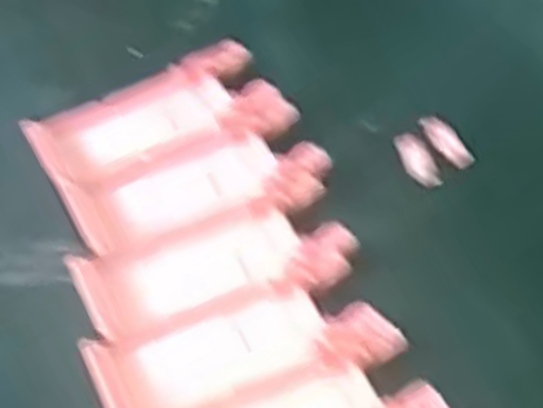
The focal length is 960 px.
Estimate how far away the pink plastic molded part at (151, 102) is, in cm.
42.3
